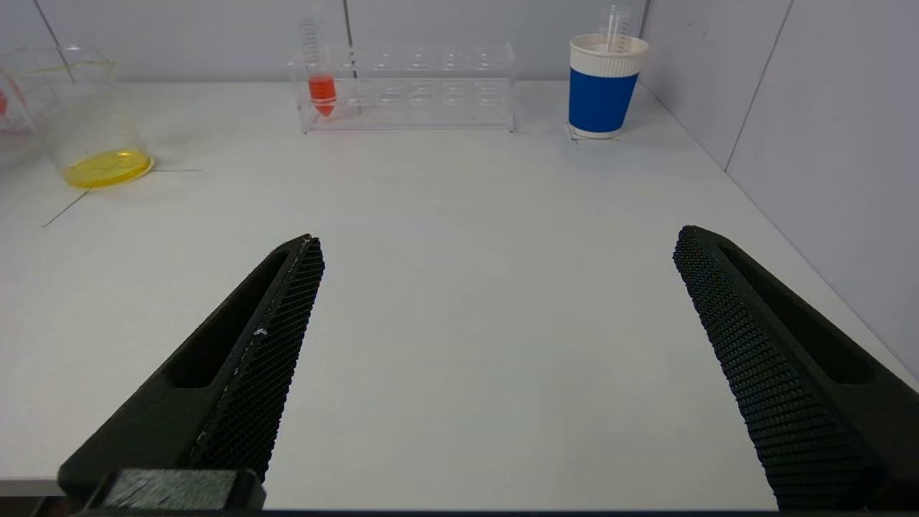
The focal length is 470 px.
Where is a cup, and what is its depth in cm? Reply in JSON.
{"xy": [604, 70], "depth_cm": 44.9}
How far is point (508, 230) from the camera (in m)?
0.372
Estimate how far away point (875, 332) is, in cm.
28.6
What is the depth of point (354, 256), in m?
0.346
